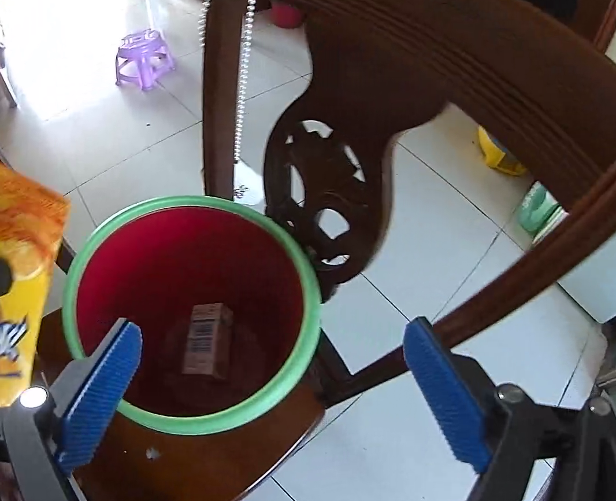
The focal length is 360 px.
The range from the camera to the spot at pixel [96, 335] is 31.5 centimeters.
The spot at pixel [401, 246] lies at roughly 117.5 centimeters from the camera.
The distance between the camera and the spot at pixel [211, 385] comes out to 42.6 centimeters.
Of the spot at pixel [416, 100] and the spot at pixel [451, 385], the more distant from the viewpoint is the spot at pixel [416, 100].
